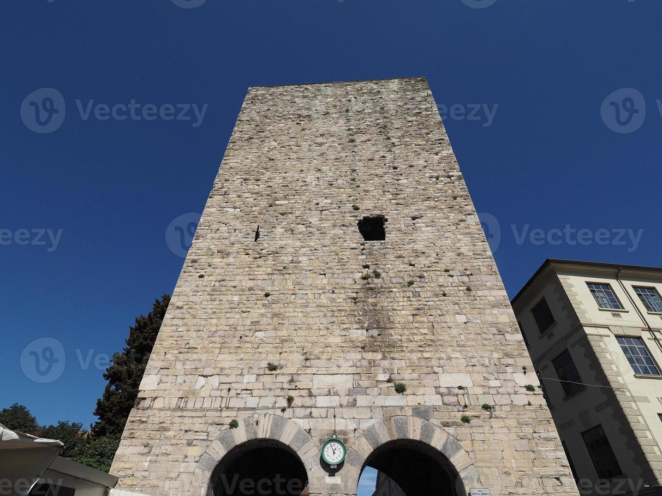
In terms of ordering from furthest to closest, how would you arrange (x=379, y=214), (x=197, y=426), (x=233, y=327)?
(x=379, y=214)
(x=233, y=327)
(x=197, y=426)

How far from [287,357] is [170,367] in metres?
2.41

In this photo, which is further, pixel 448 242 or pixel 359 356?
pixel 448 242

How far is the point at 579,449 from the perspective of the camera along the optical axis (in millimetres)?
13995

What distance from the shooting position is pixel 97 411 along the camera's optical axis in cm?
1603

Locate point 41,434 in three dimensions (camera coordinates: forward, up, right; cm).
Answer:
(1681, -860, -1337)

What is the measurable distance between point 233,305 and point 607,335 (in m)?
14.2

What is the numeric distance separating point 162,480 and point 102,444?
9.61 m

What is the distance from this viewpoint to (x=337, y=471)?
628 cm

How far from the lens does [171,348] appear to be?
7761mm

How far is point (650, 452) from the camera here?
11.6 meters

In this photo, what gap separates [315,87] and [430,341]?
35.2ft

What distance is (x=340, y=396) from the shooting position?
7013 millimetres

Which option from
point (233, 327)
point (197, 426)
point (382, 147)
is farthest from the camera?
point (382, 147)

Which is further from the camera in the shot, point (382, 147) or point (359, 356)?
point (382, 147)

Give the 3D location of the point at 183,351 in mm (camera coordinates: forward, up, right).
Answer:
(7694, -2167, -3090)

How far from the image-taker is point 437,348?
755cm

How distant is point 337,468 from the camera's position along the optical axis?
248 inches

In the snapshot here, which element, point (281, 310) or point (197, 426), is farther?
point (281, 310)

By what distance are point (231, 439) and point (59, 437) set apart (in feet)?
44.9

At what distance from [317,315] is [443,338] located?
2.68 m

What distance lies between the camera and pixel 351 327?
7.92 metres

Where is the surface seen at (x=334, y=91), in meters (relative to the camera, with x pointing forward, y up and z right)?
(13.93, 5.86, 0.13)
